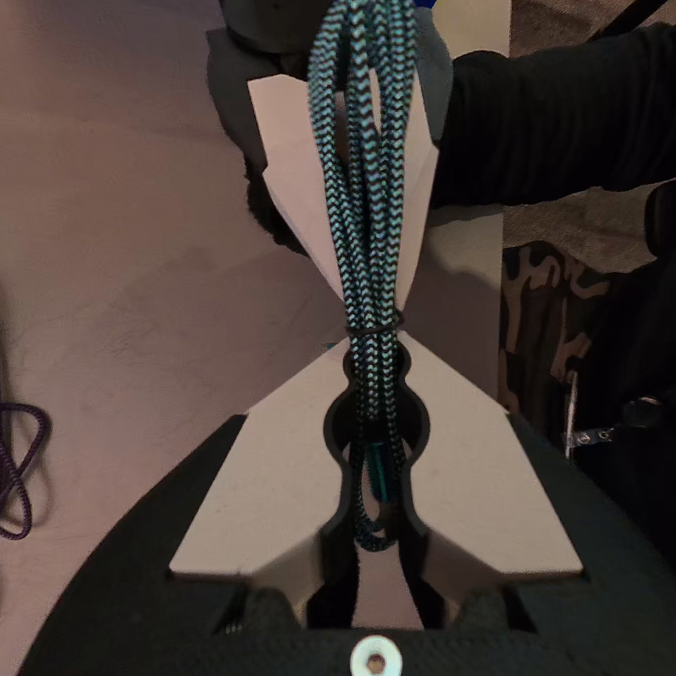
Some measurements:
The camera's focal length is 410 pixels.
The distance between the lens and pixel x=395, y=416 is 11 cm.
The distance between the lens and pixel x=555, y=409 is 40 cm.
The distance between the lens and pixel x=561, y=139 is 33 cm.
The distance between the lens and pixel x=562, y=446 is 39 cm.
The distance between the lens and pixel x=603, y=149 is 34 cm.
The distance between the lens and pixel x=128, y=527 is 7 cm.
